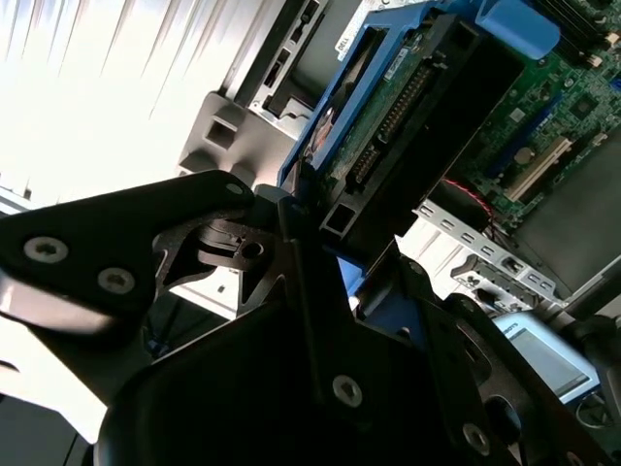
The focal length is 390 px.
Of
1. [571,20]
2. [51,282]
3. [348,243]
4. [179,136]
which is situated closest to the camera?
[51,282]

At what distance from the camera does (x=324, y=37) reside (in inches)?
10.03

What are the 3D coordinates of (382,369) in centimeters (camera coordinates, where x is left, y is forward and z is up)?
(-1.5, 7.8, -2.8)

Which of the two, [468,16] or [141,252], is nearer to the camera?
[141,252]

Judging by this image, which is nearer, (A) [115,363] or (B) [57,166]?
(A) [115,363]

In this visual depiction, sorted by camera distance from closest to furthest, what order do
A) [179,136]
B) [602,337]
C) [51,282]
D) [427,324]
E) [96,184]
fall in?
[51,282] < [427,324] < [179,136] < [96,184] < [602,337]

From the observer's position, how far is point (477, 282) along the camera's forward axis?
0.377 meters

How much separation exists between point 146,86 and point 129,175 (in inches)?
4.43

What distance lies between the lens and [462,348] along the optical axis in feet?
0.305

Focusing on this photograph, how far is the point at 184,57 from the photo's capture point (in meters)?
0.408

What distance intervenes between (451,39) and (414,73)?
0.039ft

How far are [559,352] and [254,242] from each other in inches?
23.76

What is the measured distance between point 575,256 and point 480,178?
12.7 cm

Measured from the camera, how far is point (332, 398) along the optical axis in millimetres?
66

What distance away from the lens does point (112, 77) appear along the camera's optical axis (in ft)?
1.373

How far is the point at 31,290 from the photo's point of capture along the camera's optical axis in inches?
2.46

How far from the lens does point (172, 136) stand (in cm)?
44.9

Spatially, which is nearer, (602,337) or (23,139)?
(23,139)

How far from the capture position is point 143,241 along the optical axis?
0.079m

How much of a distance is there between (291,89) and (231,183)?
0.173m

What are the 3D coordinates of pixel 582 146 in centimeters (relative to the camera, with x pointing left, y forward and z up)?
(-30.4, 42.2, 9.4)

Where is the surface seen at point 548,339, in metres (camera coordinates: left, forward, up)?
(-0.340, 0.541, -0.154)

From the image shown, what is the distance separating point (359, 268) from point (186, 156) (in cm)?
38.1
